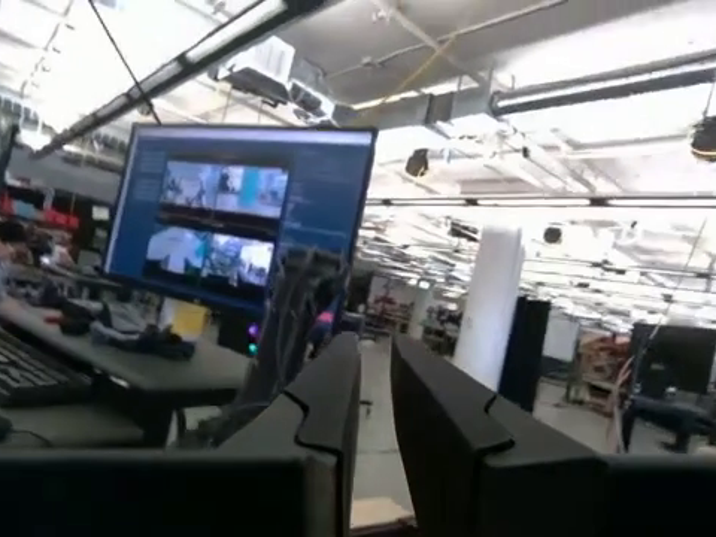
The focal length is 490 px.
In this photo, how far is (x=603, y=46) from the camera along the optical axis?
10.265 feet

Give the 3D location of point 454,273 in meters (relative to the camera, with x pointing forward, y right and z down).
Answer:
(5.350, 1.036, 0.057)

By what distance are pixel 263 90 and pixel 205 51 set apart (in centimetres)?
106.2

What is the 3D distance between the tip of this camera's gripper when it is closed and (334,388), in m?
0.034

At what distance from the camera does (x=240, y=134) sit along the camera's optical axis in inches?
42.07

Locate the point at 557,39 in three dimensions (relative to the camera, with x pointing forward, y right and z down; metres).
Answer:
(3.163, 1.267, -1.463)

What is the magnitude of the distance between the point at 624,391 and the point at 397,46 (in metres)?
2.870

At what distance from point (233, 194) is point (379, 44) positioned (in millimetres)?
2951

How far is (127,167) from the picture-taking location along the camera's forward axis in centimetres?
121.5

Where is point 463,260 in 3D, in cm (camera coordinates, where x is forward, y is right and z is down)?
(536.3, 113.5, -8.9)

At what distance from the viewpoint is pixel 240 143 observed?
106.6 centimetres

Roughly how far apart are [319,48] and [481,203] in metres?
2.316

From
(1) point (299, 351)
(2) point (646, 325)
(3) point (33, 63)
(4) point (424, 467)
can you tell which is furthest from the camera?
(3) point (33, 63)

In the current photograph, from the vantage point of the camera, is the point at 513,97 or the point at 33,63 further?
the point at 33,63

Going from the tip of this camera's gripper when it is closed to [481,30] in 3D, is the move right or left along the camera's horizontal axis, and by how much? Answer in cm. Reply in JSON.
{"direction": "right", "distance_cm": 80.3}

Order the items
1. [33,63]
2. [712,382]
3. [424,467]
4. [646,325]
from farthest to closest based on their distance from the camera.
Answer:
[33,63] → [646,325] → [712,382] → [424,467]

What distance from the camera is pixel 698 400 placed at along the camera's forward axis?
9.949 ft

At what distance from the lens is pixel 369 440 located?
3986mm

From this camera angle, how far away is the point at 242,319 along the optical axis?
1.009 meters

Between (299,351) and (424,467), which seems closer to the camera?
(424,467)

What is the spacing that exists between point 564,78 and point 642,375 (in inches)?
82.68

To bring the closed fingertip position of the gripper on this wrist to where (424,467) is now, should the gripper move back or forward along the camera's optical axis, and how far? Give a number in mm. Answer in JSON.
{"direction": "back", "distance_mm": 27}

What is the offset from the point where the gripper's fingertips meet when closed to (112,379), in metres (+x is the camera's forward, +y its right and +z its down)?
(0.693, -0.424, 0.171)

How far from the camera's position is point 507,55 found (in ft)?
11.264

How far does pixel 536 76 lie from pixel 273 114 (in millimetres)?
2184

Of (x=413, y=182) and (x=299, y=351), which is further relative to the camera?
(x=413, y=182)

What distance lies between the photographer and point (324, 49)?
378.7 centimetres
